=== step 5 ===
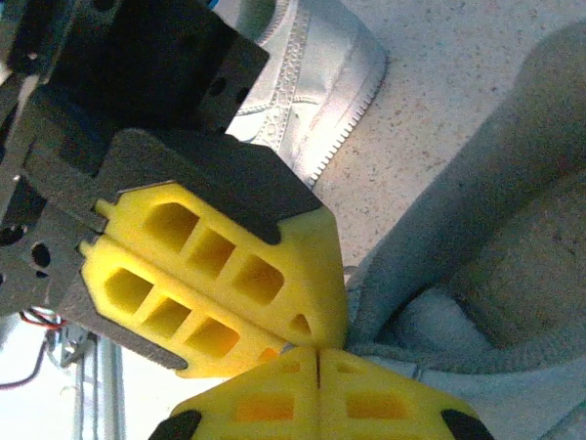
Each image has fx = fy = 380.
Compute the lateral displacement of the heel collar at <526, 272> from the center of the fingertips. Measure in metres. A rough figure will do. right by 0.09
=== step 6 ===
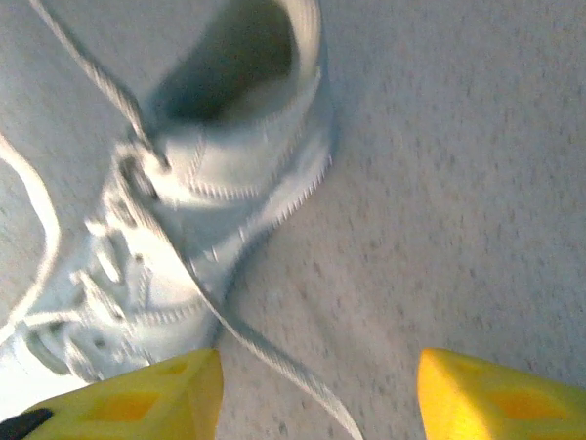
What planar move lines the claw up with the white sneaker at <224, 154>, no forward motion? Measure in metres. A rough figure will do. left by 0.04, up by 0.03
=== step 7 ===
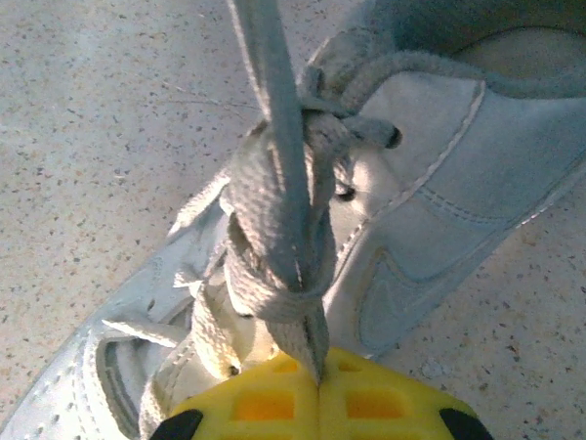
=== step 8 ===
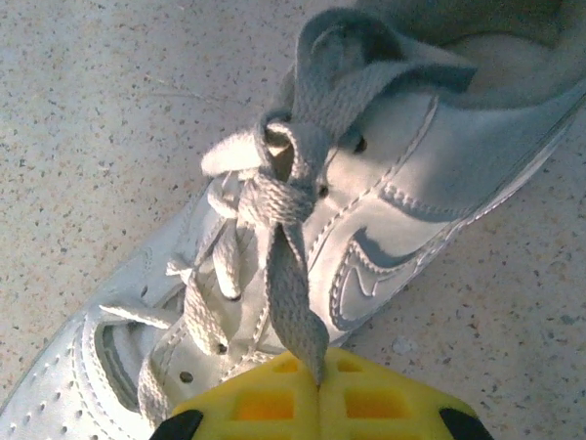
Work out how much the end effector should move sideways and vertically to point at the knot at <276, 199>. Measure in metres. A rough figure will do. left by 0.01, up by 0.04
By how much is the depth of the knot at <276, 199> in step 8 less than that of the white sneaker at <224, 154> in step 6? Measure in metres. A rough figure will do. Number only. 0.08
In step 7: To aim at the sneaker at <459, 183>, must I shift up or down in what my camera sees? up
